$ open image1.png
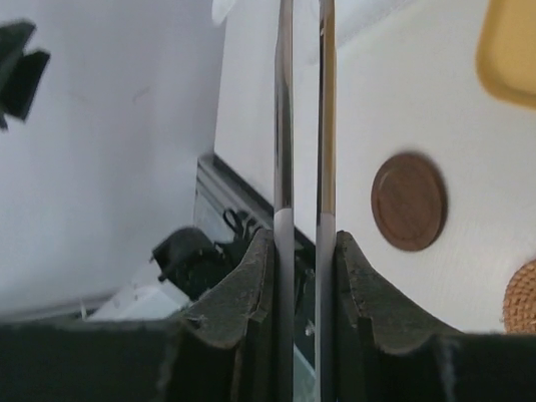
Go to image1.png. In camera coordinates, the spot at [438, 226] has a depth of 35 cm.
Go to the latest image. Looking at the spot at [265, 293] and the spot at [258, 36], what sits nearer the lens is the spot at [265, 293].
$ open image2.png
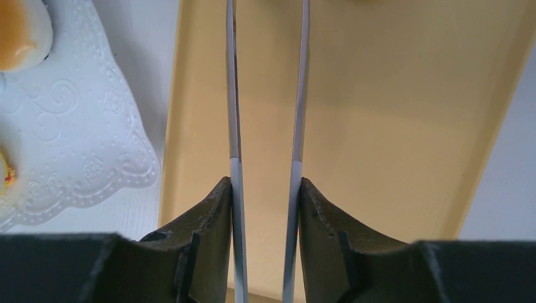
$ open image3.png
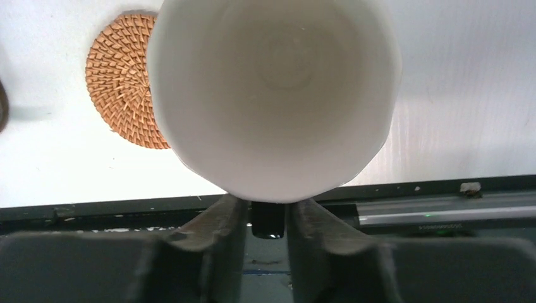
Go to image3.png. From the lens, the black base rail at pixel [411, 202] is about 23 cm away.
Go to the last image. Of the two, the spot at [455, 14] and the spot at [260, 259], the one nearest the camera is the spot at [455, 14].
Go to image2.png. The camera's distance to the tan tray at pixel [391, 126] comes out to 19 cm.
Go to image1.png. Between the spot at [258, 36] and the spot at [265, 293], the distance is 58 cm.
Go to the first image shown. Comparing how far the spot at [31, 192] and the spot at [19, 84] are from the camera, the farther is the spot at [31, 192].
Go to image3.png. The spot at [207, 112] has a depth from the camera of 9 cm.
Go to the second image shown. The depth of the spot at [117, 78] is 19 cm.
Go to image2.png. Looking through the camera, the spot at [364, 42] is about 18 cm away.
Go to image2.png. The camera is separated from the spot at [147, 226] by 23 cm.
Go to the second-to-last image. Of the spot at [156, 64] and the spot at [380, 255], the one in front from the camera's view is the spot at [380, 255].
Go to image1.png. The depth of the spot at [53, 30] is 68 cm.
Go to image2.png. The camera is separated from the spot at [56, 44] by 21 cm.
